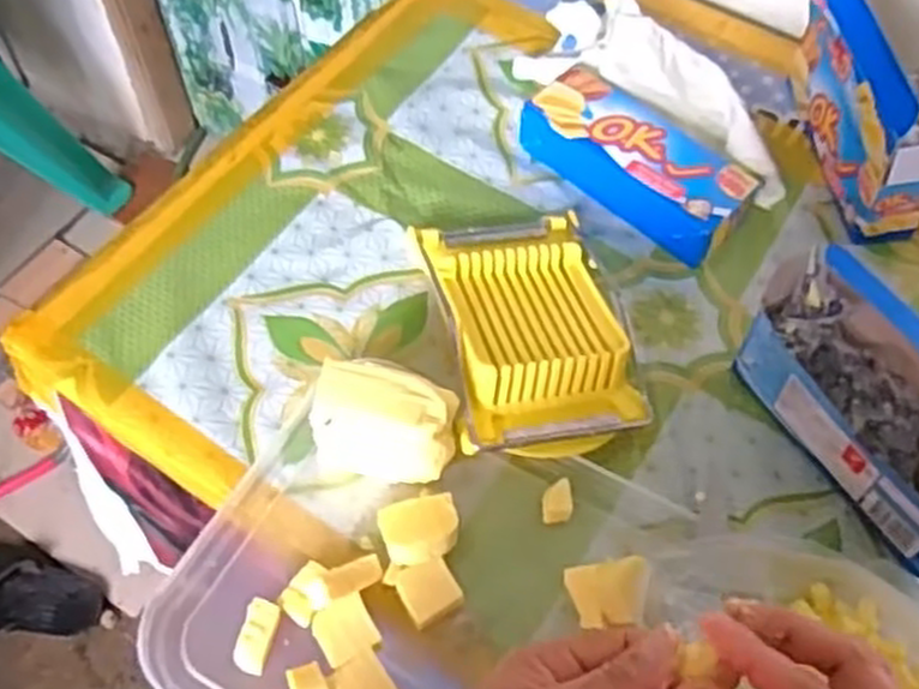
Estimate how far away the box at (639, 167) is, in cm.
71.3
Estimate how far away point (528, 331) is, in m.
0.599
